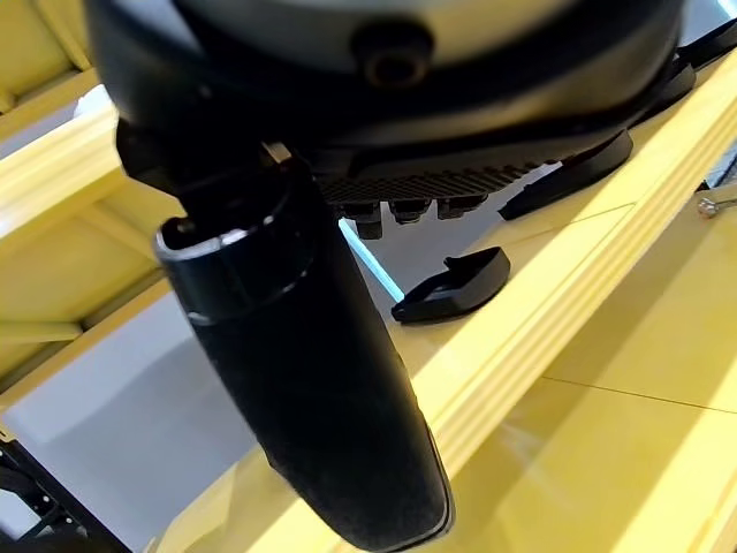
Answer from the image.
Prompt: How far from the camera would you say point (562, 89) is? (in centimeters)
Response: 4.6

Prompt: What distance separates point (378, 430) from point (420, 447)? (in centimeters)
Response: 1.4

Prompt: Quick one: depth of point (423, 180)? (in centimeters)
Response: 6.4

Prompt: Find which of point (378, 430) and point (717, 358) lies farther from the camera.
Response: point (717, 358)

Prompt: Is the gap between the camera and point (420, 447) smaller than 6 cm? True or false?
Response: False

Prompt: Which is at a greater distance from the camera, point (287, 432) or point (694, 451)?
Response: point (694, 451)

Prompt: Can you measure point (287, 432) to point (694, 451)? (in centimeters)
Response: 60.7

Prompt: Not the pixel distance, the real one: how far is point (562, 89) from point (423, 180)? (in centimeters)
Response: 2.5

